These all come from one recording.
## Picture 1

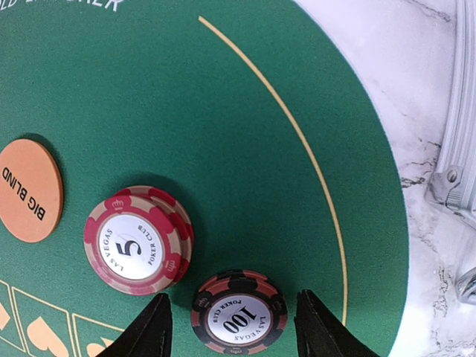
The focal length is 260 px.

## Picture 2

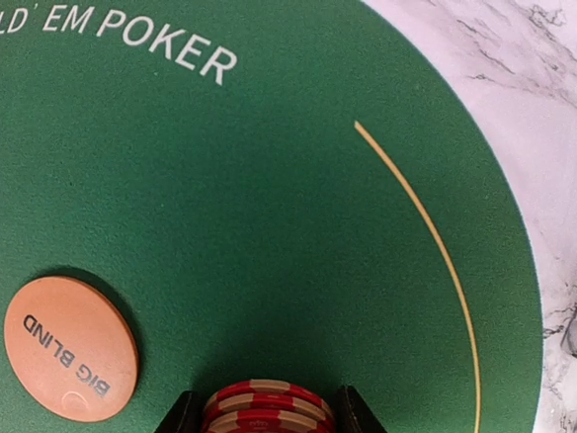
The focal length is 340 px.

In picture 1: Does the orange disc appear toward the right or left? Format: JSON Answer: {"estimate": "left"}
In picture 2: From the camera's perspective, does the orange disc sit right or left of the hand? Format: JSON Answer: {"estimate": "left"}
